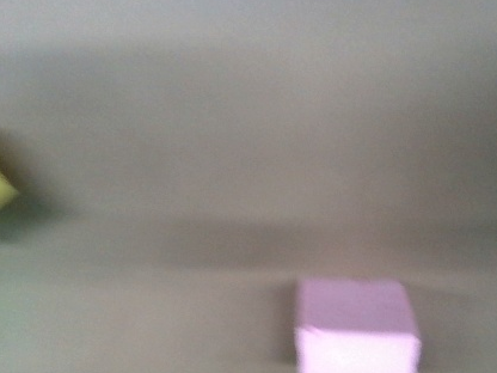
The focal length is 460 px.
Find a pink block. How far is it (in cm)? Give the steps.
Location: (357, 337)
Opposite edges: (298, 349), (419, 349)
Span in pixels = 419 - 298 = 121 px
True span ≈ 6.5 cm
Depth = focal length · true span / span in pixels = 460 · 6.5 / 121 = 24.7 cm
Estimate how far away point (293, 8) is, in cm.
22.1
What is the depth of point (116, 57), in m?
0.242
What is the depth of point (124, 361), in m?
0.360
